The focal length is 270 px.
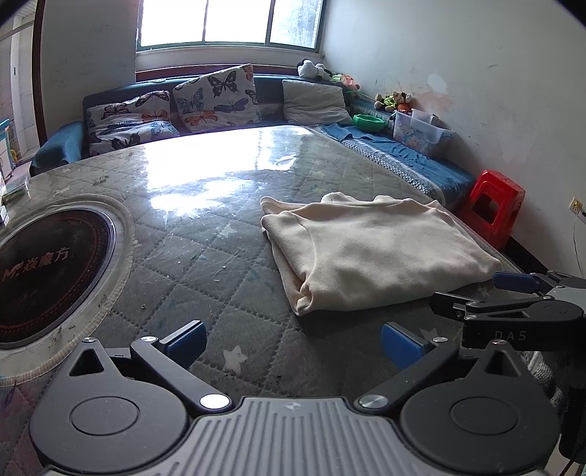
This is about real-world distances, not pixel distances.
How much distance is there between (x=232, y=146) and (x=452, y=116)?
1.978 m

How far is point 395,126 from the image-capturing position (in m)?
1.879

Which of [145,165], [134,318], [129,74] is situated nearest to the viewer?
[134,318]

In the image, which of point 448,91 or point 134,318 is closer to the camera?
point 134,318

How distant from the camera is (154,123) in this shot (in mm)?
1430

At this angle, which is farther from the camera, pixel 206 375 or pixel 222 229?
pixel 222 229

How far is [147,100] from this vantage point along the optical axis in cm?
142.1

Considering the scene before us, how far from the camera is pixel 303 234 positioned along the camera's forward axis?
0.262 metres

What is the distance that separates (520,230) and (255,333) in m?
2.067

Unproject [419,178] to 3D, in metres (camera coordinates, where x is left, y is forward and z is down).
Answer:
(-0.710, 1.396, -0.453)

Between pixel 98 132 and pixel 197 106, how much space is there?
28.49 inches

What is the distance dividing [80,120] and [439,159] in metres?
2.643

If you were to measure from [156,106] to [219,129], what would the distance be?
0.496 meters

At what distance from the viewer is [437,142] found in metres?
1.649

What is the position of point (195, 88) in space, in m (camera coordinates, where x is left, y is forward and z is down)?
(0.708, 1.556, -1.191)

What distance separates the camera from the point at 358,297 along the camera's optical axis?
21.4 cm

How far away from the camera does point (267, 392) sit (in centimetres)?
16.6

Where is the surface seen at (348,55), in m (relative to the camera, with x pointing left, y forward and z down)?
(-0.565, 2.300, -2.167)

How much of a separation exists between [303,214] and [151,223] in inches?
7.04

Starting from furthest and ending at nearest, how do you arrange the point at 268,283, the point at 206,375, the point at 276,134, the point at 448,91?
the point at 448,91
the point at 276,134
the point at 268,283
the point at 206,375

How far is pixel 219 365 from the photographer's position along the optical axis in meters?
0.176

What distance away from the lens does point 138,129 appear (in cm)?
134.5

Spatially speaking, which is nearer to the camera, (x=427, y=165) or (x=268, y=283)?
(x=268, y=283)
